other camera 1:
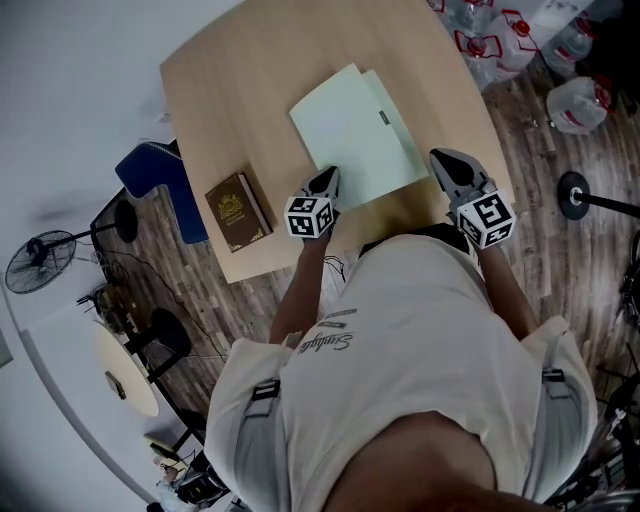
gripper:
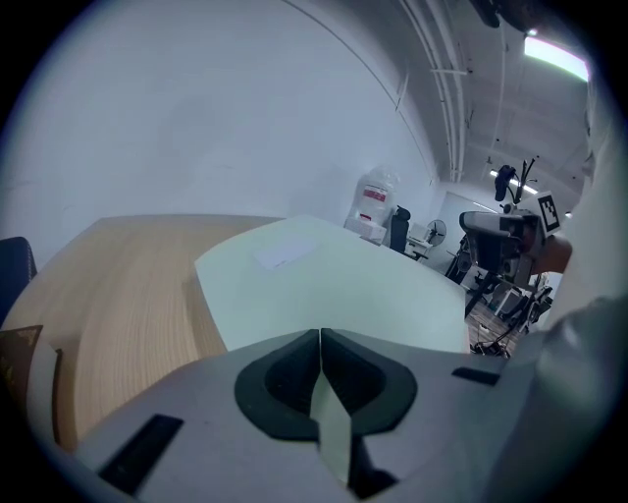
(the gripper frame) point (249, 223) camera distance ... 63.9 cm
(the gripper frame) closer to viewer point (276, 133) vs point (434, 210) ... point (276, 133)
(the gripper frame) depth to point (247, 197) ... 71.3 cm
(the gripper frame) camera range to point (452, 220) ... 328.1 cm
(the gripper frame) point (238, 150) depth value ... 57.4 cm
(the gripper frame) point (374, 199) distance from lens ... 116.1 cm
